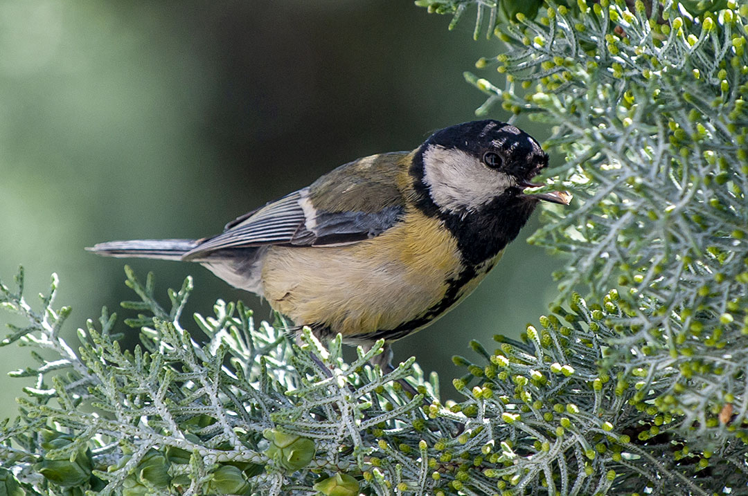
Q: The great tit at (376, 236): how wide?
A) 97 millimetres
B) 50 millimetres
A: B)
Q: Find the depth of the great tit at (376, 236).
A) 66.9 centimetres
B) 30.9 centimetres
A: B)
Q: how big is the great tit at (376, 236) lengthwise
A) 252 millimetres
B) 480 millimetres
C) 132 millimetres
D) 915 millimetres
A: C)
